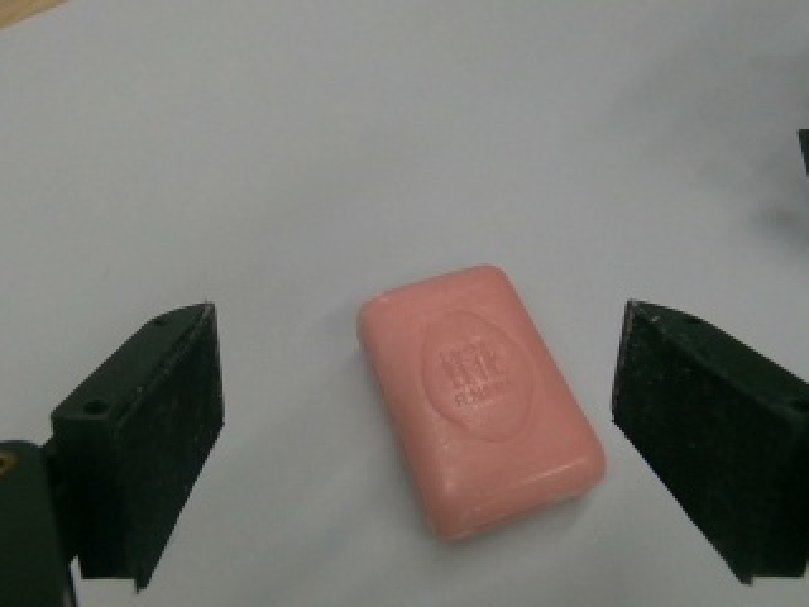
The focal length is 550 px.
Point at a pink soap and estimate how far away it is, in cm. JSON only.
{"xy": [501, 446], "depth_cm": 15.3}
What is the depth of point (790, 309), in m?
0.203
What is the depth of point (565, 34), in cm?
29.4
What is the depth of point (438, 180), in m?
0.241
